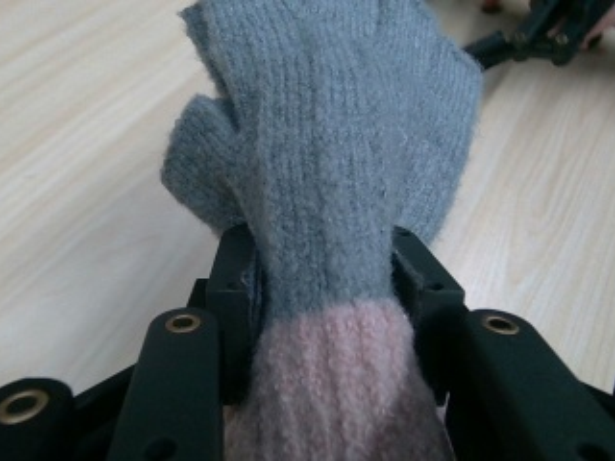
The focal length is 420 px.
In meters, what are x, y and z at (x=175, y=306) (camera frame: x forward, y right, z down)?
(0.191, -0.062, 0.035)

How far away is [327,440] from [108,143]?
0.201m

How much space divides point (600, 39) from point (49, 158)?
1.350 feet

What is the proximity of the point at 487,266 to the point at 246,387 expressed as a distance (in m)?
0.198

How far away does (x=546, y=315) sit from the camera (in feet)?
0.782

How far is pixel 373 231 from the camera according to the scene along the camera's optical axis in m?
0.088

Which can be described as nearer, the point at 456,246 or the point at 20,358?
the point at 20,358

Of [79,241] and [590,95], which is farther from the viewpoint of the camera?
[590,95]

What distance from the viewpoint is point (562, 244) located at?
26.1 centimetres

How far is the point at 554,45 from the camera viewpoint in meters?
0.257

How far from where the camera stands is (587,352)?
235 mm

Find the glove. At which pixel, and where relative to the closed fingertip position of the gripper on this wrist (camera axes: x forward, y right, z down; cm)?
(333,145), offset (-2.1, 0.4, -2.6)

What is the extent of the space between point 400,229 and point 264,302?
4.0 centimetres

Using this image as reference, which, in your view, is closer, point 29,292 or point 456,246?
point 29,292

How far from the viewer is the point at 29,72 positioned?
22.1 centimetres

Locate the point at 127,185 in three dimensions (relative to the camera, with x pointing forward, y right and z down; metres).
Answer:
(0.208, -0.092, -0.023)

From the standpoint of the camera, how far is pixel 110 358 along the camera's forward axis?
6.91 inches

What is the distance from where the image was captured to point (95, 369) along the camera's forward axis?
17.2cm
